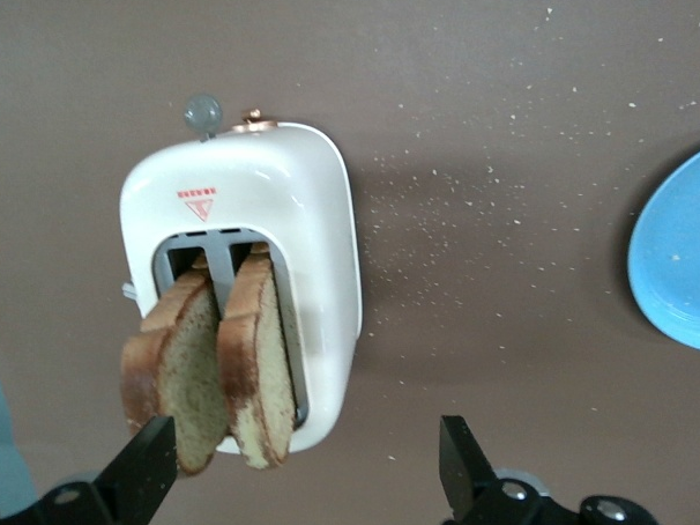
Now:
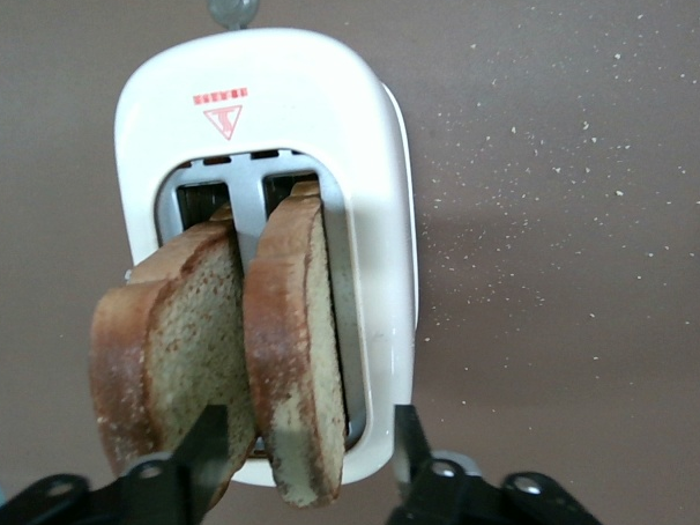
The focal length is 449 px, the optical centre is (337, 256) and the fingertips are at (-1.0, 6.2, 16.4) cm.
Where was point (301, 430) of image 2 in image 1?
[254, 425]
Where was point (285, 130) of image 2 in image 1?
[244, 216]
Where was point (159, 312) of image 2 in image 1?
[163, 352]
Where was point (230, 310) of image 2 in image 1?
[210, 336]
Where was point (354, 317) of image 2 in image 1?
[297, 339]
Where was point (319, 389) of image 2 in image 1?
[268, 397]
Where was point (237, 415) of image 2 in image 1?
[217, 408]
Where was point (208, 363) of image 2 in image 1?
[196, 377]
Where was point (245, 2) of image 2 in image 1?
[212, 114]
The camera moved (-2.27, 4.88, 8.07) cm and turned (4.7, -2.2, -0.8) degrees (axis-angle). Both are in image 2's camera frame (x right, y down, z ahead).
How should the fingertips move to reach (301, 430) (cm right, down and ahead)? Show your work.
Match in image 1: (254, 425)
Lens distortion: small
Corrected for the turn = (254, 425) rotated by (-4.7, 2.2, 0.8) degrees = (266, 466)
Shift in y = 466 - 430 = 36 px
Pixels from centre = 466 - 256 = 210 px
Depth = (focal length × move down - pixels from centre × move ahead) / shift = (449 × 4.88 - 210 × 8.07) / 36 = (2191.12 - 1694.7) / 36 = 496.42 / 36 = 13.8 cm
Right of the camera = (x - centre x) × depth / focal length = (301 - 337) × 13.8 / 449 = -1.1 cm
Down from the camera = (y - centre y) × depth / focal length = (430 - 256) × 13.8 / 449 = 5.3 cm
From the fingertips = (right, down, depth) - fingertips = (-1.1, 5.3, 13.8) - (-1.0, 6.2, 16.4) = (-0.1, -0.9, -2.6) cm
Between the fingers? maybe
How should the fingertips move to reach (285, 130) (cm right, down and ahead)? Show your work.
Match in image 1: (244, 216)
Lens distortion: small
Corrected for the turn = (244, 216) rotated by (-4.7, 2.2, 0.8) degrees = (262, 252)
Shift in y = 252 - 130 = 122 px
Pixels from centre = 252 - 256 = -4 px
Depth = (focal length × move down - pixels from centre × move ahead) / shift = (449 × 4.88 - (-4) × 8.07) / 122 = (2191.12 - (-32.28)) / 122 = 2223.4 / 122 = 18.2 cm
Right of the camera = (x - centre x) × depth / focal length = (285 - 337) × 18.2 / 449 = -2.1 cm
Down from the camera = (y - centre y) × depth / focal length = (130 - 256) × 18.2 / 449 = -5.1 cm
From the fingertips = (right, down, depth) - fingertips = (-2.1, -5.1, 18.2) - (-1.0, 6.2, 16.4) = (-1.1, -11.3, 1.8) cm
Between the fingers? no
